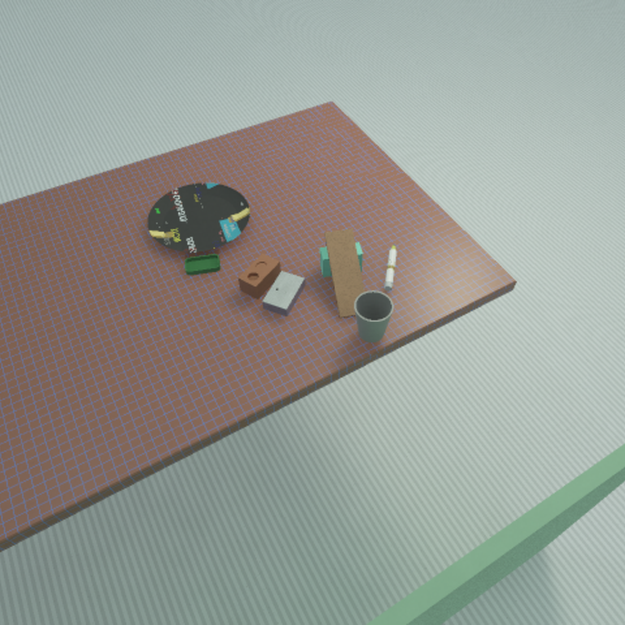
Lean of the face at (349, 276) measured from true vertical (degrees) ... 64
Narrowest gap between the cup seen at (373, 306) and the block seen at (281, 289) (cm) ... 12.6
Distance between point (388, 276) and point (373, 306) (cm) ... 10.3
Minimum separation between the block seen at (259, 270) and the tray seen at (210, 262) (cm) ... 6.6
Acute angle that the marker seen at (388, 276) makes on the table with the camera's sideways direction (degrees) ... 79
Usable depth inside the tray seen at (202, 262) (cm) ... 0.9
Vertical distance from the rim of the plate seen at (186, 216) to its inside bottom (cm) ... 1.2
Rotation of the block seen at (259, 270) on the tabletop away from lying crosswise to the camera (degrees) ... 56
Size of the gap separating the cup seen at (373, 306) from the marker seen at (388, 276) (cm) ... 7.4
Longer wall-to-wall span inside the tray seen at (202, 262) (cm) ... 6.1
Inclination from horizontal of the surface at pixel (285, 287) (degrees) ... 0
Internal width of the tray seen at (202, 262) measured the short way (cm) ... 3.3
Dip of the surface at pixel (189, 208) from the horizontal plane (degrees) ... 0
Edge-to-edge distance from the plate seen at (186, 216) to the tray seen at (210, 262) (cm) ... 0.9
